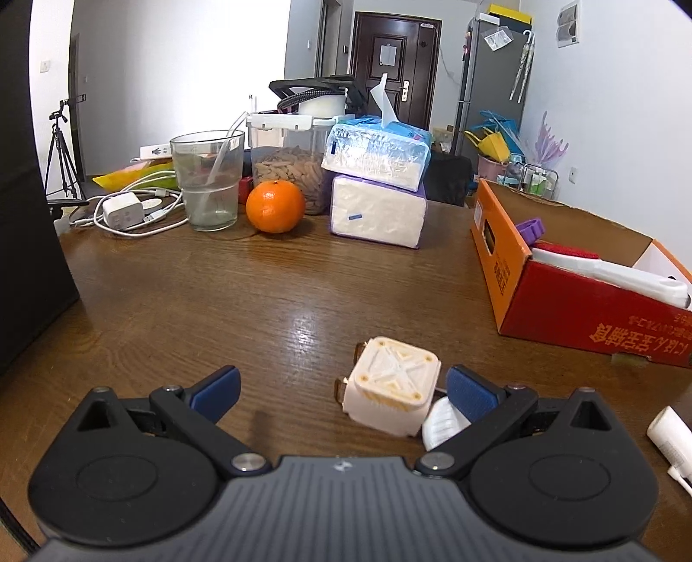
| farther-by the spot at (369,269) vs the spot at (294,304) (meters) | 0.052 |
| the spot at (220,269) camera range (meters) | 0.282 |
| nearer to lens (the spot at (276,39) / the spot at (260,260)) | spot at (260,260) |
| farther item, the spot at (520,94) vs the spot at (521,299) | spot at (520,94) |
| the spot at (260,260) ↔ the spot at (520,94) distance (meters) | 2.949 |
| spatial distance the spot at (220,269) to the spot at (276,39) (meters) | 2.538 |
